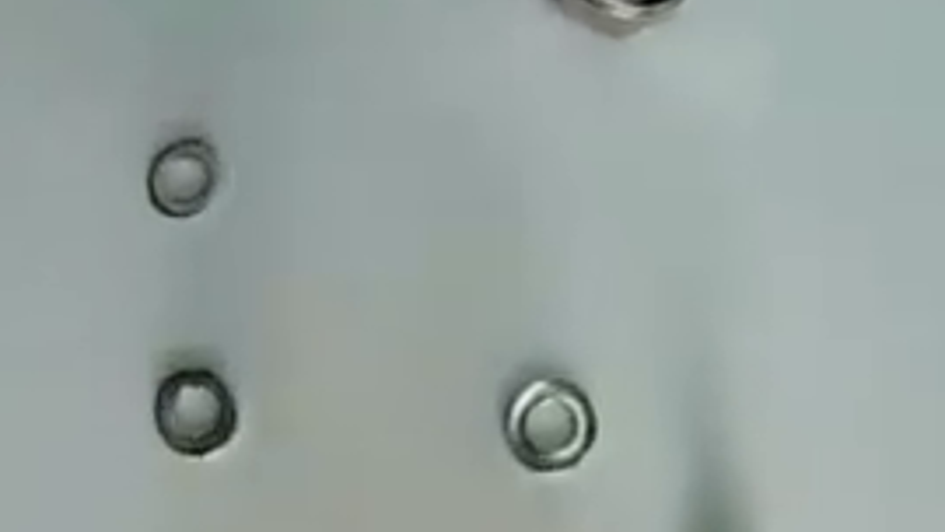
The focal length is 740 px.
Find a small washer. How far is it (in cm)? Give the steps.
Position in the image: (551, 414)
Endpoints: (505, 425), (596, 425)
Span in the image = 596 − 505 = 91 px
Physical span ≈ 1.9 cm
Distance from the camera = focal length × physical span ÷ span in the image = 740 × 1.9 ÷ 91 = 15.5 cm
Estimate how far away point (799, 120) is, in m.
0.161
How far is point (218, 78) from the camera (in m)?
0.170
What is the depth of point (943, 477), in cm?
14.0
